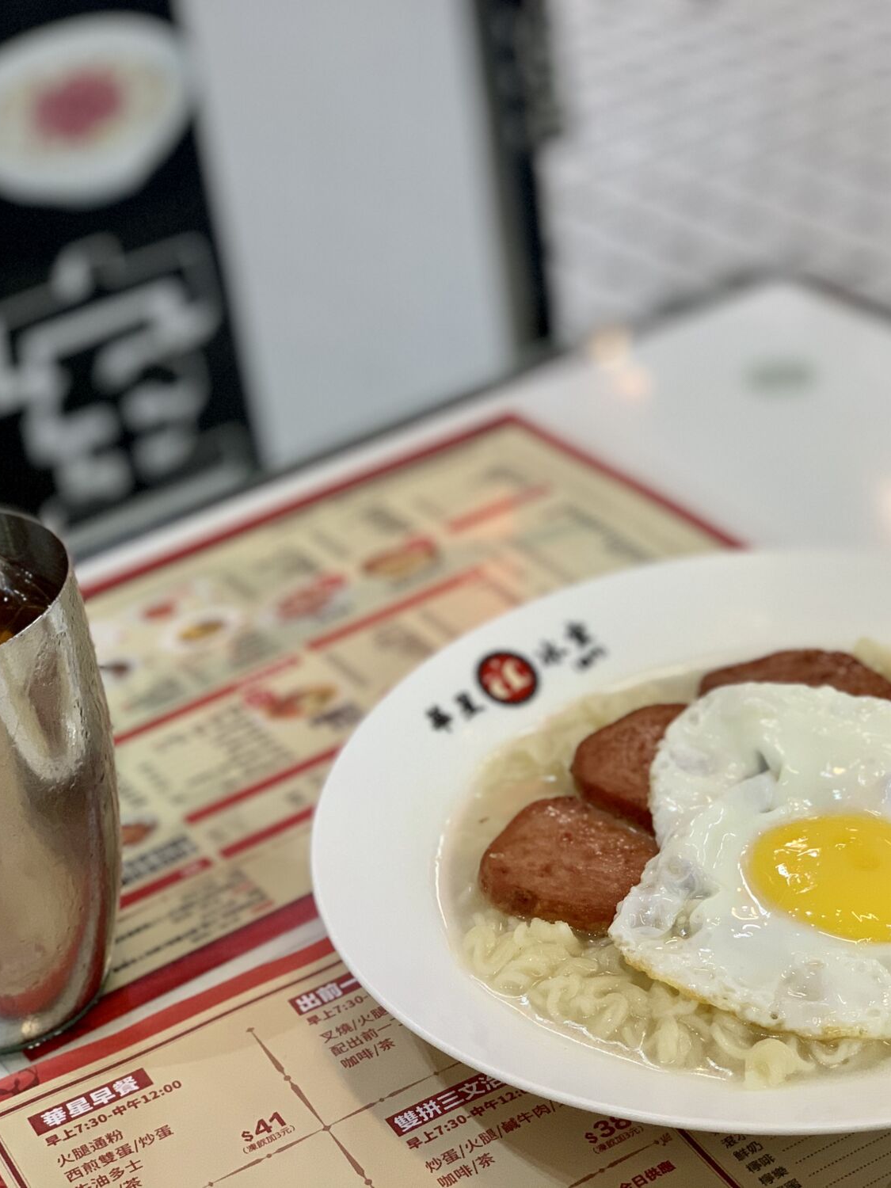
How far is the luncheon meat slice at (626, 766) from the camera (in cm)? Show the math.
Endpoints: (681, 703), (646, 830)
Actual span ≈ 3.6 cm
Span in pixels = √((681 - 646)² + (830 - 703)²) = 132 px
Focal length ≈ 1510 px
Distance = focal length · actual span / span in pixels = 1510 · 3.6 / 132 = 41.2 cm
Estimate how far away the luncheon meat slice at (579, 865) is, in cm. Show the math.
Endpoints: (498, 835), (624, 899)
Actual span ≈ 3.6 cm
Span in pixels = √((624 - 498)² + (899 - 835)²) = 141 px
Distance = focal length · actual span / span in pixels = 1510 · 3.6 / 141 = 38.6 cm
